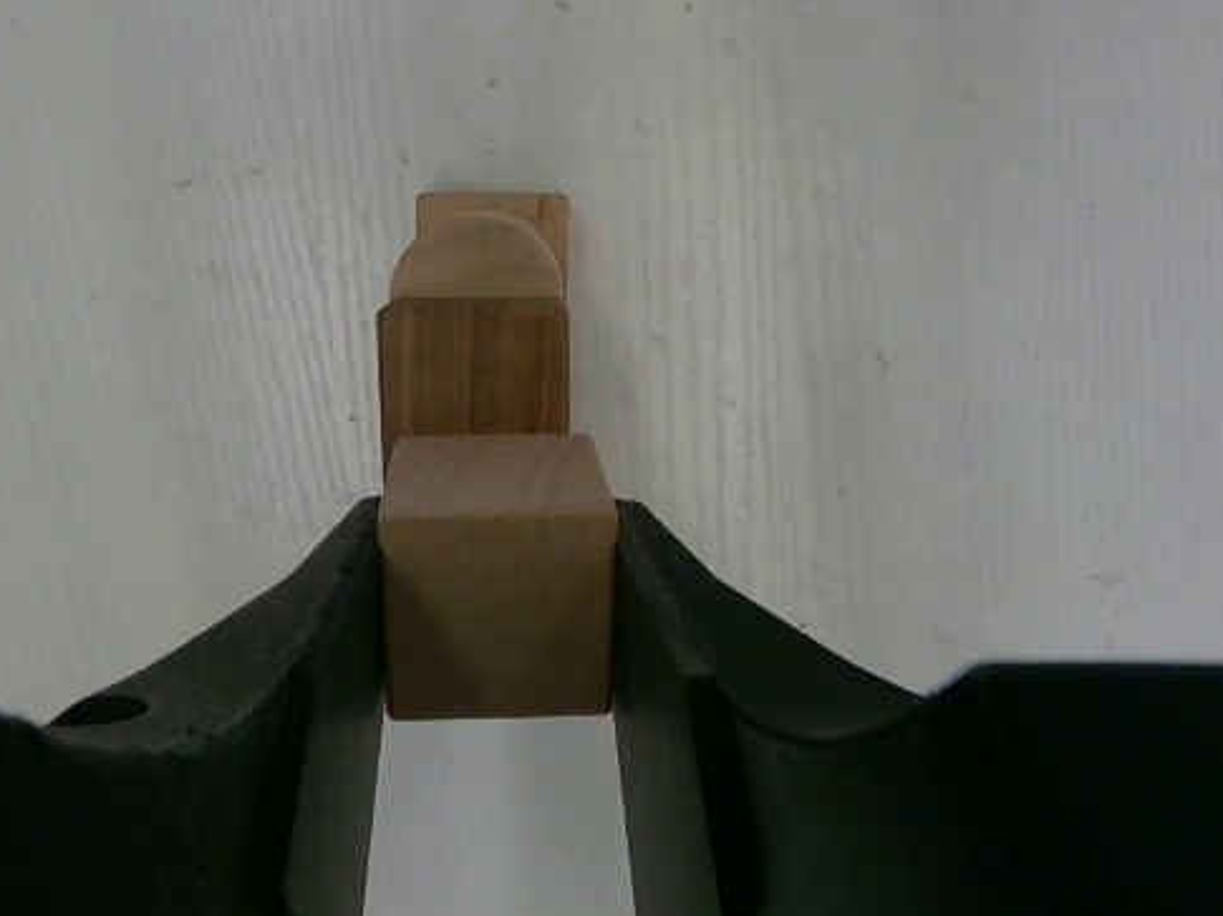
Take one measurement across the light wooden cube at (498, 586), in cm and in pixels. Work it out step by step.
Physical size ~ 3.9 cm
Opposite edges: (498, 437), (498, 715)
Size in the image = 715 - 437 = 278 px
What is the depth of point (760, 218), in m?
0.204
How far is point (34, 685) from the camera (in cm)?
22.8
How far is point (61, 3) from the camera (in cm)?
20.0
